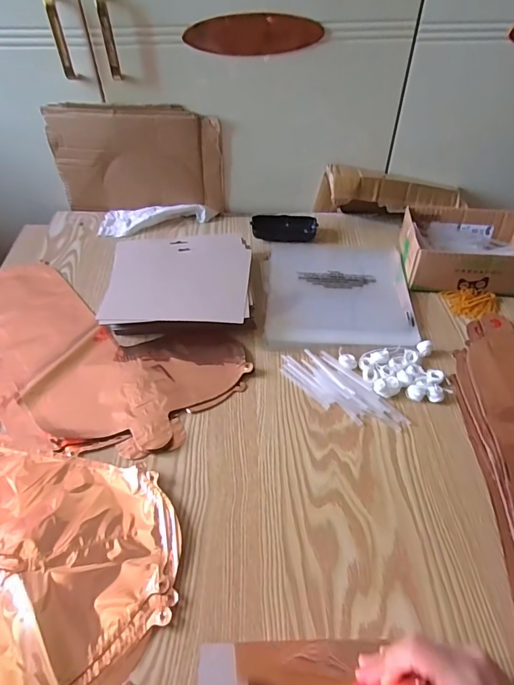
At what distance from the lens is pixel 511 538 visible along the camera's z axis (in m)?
0.413

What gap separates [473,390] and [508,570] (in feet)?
0.666

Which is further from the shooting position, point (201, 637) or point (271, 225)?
point (271, 225)

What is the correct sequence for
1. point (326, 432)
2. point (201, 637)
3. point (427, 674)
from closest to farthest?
point (427, 674), point (201, 637), point (326, 432)

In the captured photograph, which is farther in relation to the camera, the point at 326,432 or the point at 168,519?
the point at 326,432

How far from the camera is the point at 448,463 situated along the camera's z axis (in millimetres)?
467

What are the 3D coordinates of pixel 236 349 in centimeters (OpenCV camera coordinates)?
(-2.7, 0.9, 57.7)

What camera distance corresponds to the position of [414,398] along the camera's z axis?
0.518 meters

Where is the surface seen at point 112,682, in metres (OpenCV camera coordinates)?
(-0.112, 0.265, 0.340)

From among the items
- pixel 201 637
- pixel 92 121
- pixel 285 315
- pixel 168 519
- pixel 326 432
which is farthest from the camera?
pixel 92 121

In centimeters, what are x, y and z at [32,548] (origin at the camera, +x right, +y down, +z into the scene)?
(-20.8, 19.2, 40.6)

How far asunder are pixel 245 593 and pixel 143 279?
423 millimetres

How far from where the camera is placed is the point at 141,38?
0.621 meters

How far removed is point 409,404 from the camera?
0.518 metres

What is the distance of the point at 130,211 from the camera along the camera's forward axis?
0.798 m

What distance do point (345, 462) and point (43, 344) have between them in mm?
421

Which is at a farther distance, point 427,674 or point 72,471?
point 72,471

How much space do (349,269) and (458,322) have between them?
0.589ft

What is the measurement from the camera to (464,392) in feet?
1.734

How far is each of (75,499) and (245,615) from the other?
0.199 metres

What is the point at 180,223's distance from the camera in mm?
791

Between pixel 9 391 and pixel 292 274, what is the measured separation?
421mm

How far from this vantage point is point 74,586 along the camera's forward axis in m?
0.382
